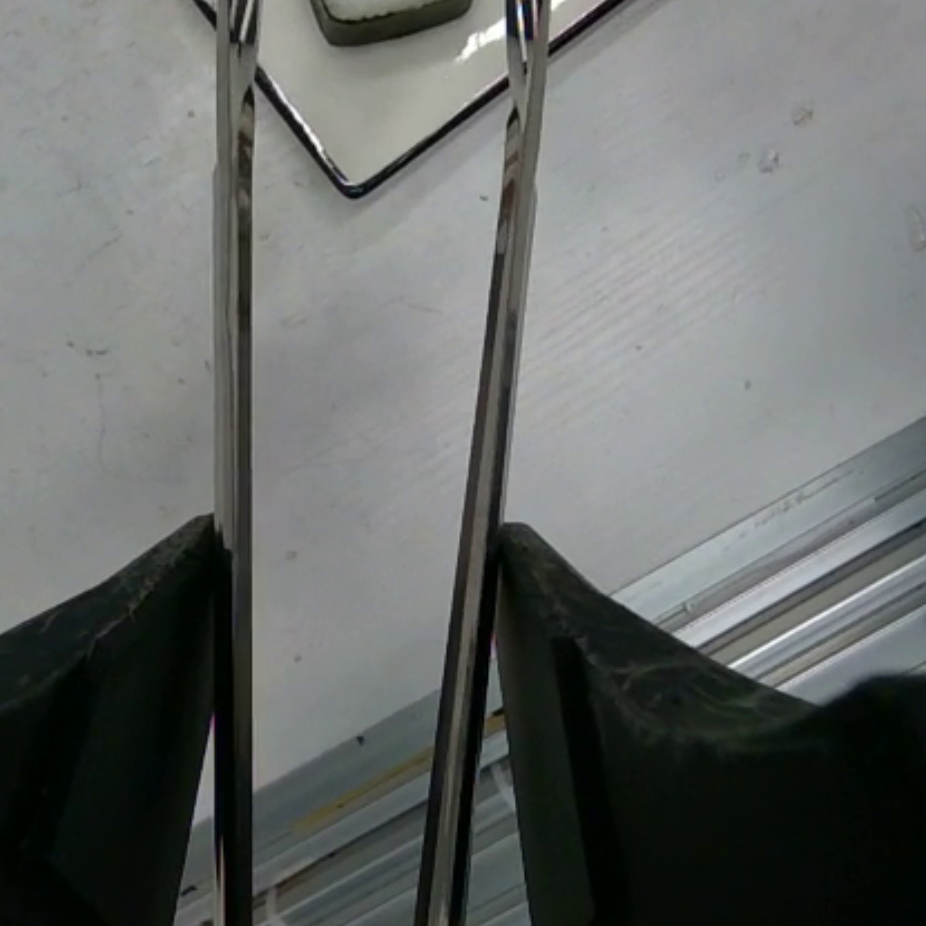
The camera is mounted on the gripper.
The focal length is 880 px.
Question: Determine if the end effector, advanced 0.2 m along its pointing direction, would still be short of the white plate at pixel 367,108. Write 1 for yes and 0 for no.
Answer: 0

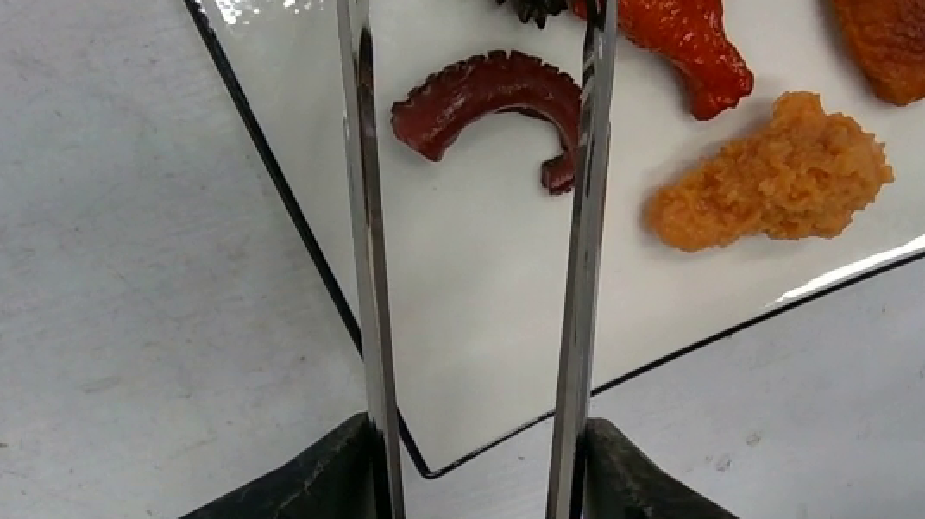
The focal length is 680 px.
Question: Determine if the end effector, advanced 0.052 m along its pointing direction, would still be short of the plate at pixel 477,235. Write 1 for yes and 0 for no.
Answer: 1

